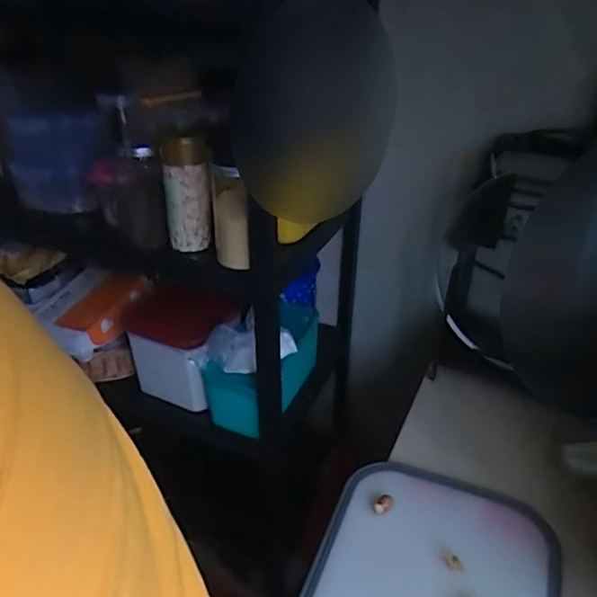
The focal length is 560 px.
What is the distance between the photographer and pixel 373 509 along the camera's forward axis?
2.391ft

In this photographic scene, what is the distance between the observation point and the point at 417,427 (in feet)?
3.13

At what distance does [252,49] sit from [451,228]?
1.556 feet

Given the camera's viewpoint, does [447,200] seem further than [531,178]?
Yes

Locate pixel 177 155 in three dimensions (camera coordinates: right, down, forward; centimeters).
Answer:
(-17.6, -20.9, 81.8)

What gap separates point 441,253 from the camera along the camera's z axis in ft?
3.67

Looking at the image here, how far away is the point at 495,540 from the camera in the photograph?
676mm

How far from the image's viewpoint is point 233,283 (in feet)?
2.82

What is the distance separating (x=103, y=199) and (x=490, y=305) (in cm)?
69.0

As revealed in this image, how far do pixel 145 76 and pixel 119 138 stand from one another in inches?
10.38

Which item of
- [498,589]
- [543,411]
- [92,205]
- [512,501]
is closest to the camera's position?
[498,589]

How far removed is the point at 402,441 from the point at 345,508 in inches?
8.93

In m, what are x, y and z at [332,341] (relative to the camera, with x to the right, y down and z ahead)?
(0.080, 0.101, 1.333)

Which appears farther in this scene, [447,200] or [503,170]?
[447,200]

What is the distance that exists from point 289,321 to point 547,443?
47.3 cm

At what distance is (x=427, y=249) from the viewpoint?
1.16m

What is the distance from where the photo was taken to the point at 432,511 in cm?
71.8

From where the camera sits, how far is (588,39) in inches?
29.36

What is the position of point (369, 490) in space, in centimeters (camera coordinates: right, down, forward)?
(9.4, 25.7, 75.2)

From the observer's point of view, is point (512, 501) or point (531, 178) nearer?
point (512, 501)

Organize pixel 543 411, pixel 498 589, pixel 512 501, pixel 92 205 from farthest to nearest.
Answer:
pixel 92 205, pixel 543 411, pixel 512 501, pixel 498 589

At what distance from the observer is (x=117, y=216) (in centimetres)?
92.0

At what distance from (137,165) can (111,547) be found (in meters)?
0.70
